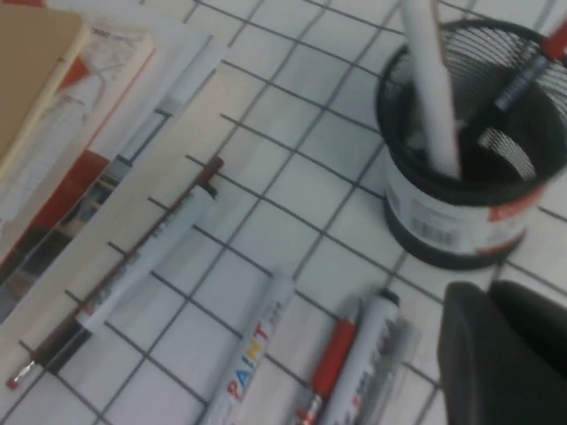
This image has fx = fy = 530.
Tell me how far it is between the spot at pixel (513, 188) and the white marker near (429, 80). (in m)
0.062m
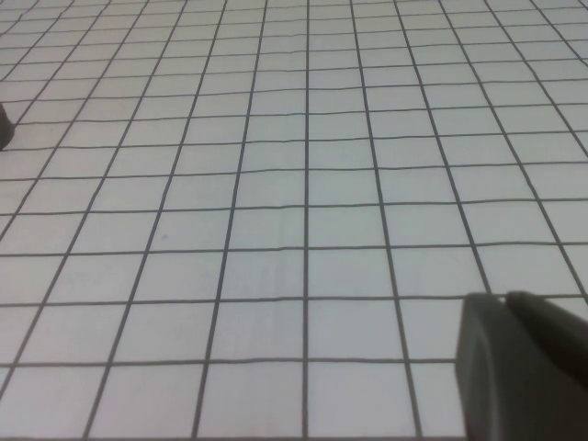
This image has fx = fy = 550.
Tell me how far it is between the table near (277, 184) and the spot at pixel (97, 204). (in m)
0.118m
